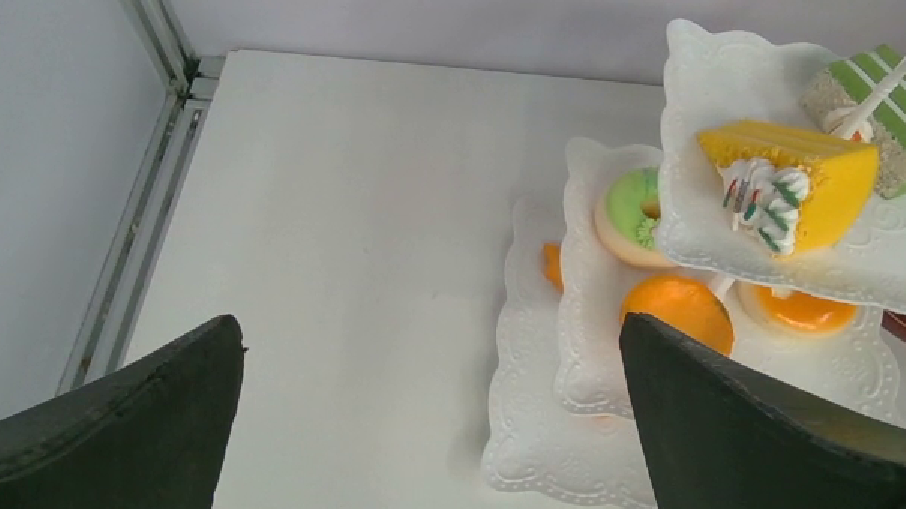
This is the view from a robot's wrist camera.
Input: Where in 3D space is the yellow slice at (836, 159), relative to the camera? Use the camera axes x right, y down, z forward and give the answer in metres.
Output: (0.149, -0.034, 0.241)
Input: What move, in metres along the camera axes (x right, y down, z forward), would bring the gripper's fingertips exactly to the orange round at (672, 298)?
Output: (0.134, 0.009, 0.217)
